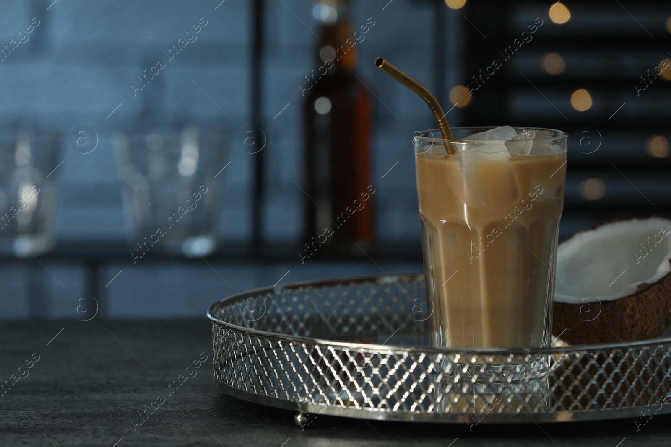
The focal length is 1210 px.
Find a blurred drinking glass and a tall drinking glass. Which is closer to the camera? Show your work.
Blurred drinking glass: at (171, 188), depth ≈ 108.7 cm
Tall drinking glass: at (492, 242), depth ≈ 65.5 cm
Comparison: 65.5 < 108.7
Answer: tall drinking glass
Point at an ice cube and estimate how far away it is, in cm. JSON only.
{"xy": [488, 175], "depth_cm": 64.3}
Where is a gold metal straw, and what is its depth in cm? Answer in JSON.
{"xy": [423, 96], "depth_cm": 65.6}
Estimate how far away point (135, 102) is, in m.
1.38
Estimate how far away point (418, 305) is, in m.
0.78
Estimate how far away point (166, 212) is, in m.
1.09
